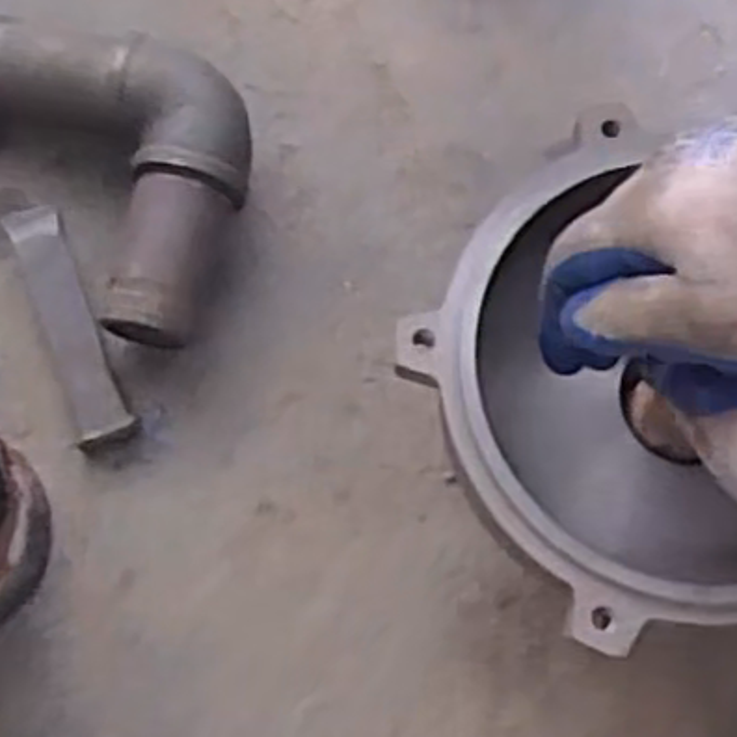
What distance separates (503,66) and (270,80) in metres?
0.124

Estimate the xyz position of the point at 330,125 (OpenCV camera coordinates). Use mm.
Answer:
(-20, -126, 634)

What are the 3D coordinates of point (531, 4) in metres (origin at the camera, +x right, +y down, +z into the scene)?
(0.088, -0.197, 0.656)

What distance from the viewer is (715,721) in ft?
1.807

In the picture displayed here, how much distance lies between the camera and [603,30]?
65.2 centimetres

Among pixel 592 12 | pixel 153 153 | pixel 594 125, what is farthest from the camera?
pixel 592 12

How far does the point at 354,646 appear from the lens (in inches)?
21.98

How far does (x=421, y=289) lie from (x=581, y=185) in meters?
0.125

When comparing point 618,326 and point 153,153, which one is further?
point 153,153

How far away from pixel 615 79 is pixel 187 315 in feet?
0.863

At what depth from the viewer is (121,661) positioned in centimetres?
56.0

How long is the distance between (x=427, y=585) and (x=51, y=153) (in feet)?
0.919

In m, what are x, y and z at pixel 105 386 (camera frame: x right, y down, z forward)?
(-0.124, 0.008, 0.584)

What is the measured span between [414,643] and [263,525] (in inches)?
3.39

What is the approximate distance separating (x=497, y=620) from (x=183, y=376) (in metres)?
0.185

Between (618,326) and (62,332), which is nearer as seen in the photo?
(618,326)

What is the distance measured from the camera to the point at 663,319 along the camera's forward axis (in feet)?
1.291

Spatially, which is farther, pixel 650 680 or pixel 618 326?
pixel 650 680

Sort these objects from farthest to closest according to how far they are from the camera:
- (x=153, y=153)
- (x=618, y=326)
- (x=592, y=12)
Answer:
(x=592, y=12)
(x=153, y=153)
(x=618, y=326)

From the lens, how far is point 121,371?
590 millimetres

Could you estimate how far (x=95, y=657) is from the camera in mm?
561

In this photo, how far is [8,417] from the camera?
0.578 m

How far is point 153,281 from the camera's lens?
552 millimetres
